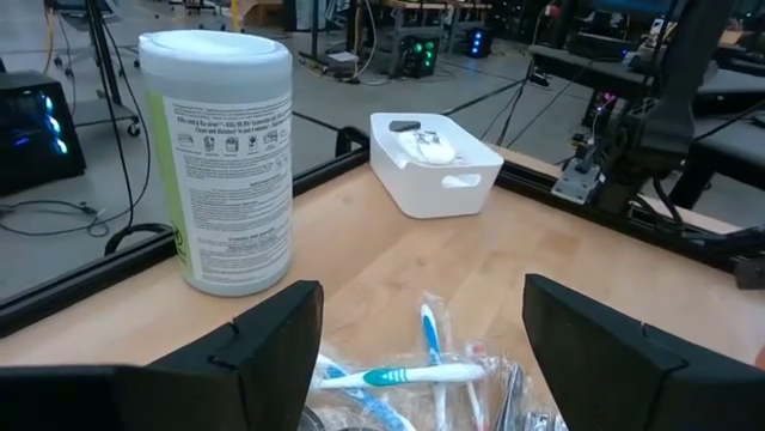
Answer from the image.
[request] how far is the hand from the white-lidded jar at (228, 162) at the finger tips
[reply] Around 226 millimetres to the white-lidded jar at (228, 162).
